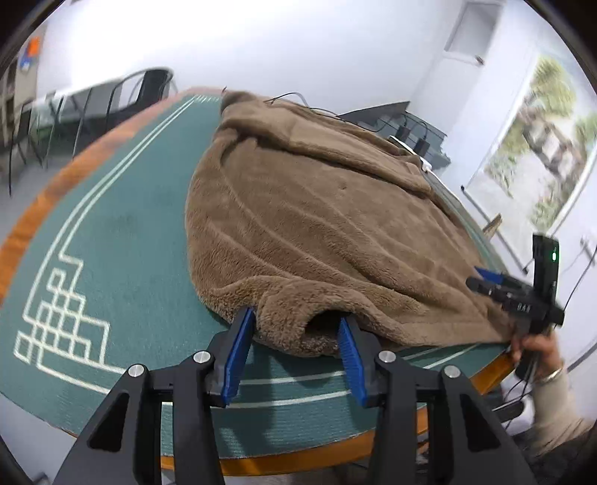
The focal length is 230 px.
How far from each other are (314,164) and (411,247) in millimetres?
175

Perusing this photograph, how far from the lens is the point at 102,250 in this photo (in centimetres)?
13.2

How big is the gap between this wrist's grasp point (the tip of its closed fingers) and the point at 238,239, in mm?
73

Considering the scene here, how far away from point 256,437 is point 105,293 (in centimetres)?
12.9

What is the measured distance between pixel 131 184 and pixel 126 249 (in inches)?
3.76

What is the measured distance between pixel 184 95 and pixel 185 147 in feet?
1.419

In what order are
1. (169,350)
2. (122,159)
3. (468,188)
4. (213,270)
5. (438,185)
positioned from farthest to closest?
(468,188)
(438,185)
(122,159)
(213,270)
(169,350)

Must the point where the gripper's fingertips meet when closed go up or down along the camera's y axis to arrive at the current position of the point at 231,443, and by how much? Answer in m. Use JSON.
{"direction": "down", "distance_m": 0.065}

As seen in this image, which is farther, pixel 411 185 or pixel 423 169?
pixel 423 169

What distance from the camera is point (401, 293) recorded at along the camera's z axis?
18.0 centimetres

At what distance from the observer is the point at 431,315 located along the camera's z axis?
0.571 ft

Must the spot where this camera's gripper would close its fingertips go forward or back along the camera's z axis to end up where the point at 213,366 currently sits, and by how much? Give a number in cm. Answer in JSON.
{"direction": "back", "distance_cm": 5.9}

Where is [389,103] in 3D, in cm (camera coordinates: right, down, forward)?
(102.5, -160.4, 190.4)

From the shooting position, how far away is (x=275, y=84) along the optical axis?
1.654m

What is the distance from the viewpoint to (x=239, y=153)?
0.265m

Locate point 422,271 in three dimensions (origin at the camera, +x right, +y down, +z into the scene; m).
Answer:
(0.137, 0.019, 0.215)

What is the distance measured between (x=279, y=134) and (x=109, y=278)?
28.5cm

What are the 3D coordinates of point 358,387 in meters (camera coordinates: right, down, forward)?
(0.022, 0.045, 0.066)

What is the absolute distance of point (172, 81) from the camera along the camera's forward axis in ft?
4.603

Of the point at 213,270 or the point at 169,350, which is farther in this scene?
the point at 213,270

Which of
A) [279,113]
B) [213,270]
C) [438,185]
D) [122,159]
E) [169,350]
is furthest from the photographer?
[438,185]

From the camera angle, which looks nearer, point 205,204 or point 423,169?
point 205,204

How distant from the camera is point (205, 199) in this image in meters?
0.186

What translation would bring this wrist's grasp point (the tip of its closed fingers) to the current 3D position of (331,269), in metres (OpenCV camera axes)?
(0.029, -0.022, 0.042)

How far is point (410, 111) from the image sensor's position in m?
1.908

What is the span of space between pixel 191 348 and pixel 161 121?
16.67 inches

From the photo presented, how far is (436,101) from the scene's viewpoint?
60.70 inches
